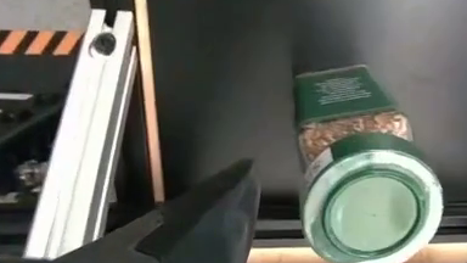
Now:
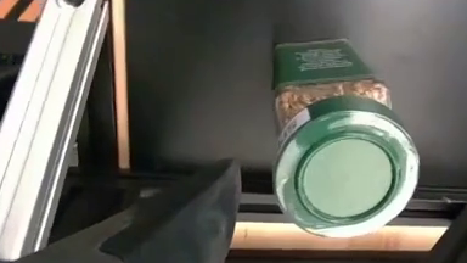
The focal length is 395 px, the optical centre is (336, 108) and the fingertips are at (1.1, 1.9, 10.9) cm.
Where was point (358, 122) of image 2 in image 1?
[379, 161]
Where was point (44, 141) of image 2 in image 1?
[87, 179]
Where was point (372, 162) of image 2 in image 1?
[396, 197]
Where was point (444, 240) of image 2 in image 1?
out of view
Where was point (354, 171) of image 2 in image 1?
[379, 207]
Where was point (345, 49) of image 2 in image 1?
[364, 77]
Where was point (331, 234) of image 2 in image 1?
out of view
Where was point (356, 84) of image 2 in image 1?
[377, 117]
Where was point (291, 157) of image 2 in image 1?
[317, 198]
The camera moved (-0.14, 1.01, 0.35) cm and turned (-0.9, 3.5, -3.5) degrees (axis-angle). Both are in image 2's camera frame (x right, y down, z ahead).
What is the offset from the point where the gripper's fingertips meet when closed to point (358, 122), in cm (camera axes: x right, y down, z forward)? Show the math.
In image 1: (379, 161)
Lens distortion: small
Corrected for the turn = (379, 161) rotated by (0.9, -3.5, 3.5) degrees = (352, 156)
Disparity in y = 156 − 122 = 34 px
Pixels from centre = 156 − 108 = 48 px
Depth = (focal length × move down − pixels from centre × move ahead) / disparity = (395 × 1.01 − 48 × 0.35) / 34 = (398.95 − 16.8) / 34 = 382.15 / 34 = 11.2 cm
Right of the camera = (x − centre x) × depth / focal length = (358 − 336) × 11.2 / 395 = 0.6 cm
Down from the camera = (y − centre y) × depth / focal length = (122 − 108) × 11.2 / 395 = 0.4 cm
Offset = (right, down, depth) − fingertips = (0.6, 0.4, 11.2) − (1.1, 1.9, 10.9) = (-0.5, -1.5, 0.3) cm
Between the fingers? maybe
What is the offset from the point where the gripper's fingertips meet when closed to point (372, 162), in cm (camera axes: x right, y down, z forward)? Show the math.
In image 1: (396, 197)
Lens distortion: small
Corrected for the turn = (396, 197) rotated by (0.9, -3.5, 3.5) degrees = (366, 193)
Disparity in y = 193 − 162 = 31 px
Pixels from centre = 193 − 108 = 85 px
Depth = (focal length × move down − pixels from centre × move ahead) / disparity = (395 × 1.01 − 85 × 0.35) / 31 = (398.95 − 29.75) / 31 = 369.2 / 31 = 11.9 cm
Right of the camera = (x − centre x) × depth / focal length = (372 − 336) × 11.9 / 395 = 1.1 cm
Down from the camera = (y − centre y) × depth / focal length = (162 − 108) × 11.9 / 395 = 1.6 cm
Offset = (right, down, depth) − fingertips = (1.1, 1.6, 11.9) − (1.1, 1.9, 10.9) = (0.0, -0.3, 1.0) cm
Between the fingers? maybe
